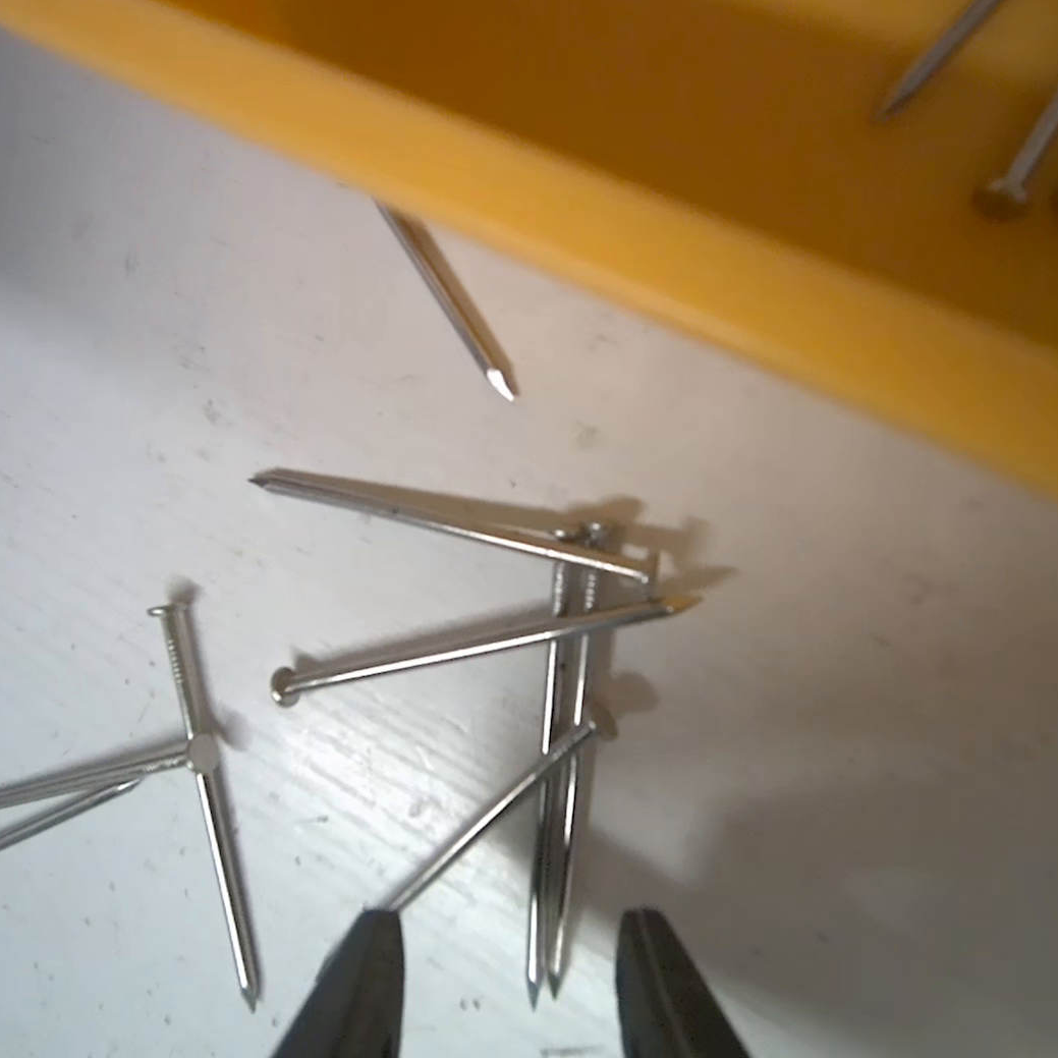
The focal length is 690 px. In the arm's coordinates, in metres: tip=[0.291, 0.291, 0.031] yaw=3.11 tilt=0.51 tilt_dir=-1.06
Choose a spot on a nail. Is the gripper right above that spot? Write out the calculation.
Nail: at (404, 656)
Spot straight below the gripper: (540, 883)
Gap right in the picture ≈ -0.023 m
Gap up in the picture ≈ 0.034 m
Picture right, in the arm's axes = (cos(yaw), sin(yaw)) = (cos(3.11), sin(3.11)) = (-1.000, 0.032)
Picture up, in the arm's axes = (-sin(yaw), cos(yaw)) = (-0.032, -1.000)
Move = gap right × picture right + gap up × picture up = -0.023 × (-1.000, 0.032) + 0.034 × (-0.032, -1.000) = (0.022, -0.035) m
New position = tip + move = (0.291, 0.291) + (0.022, -0.035) = (0.313, 0.256) m
Distance to move = √(0.022² + (-0.035)²) = 0.041 m
Lined up (within 0.02 m)? 0.041 ≥ 0.02, so no
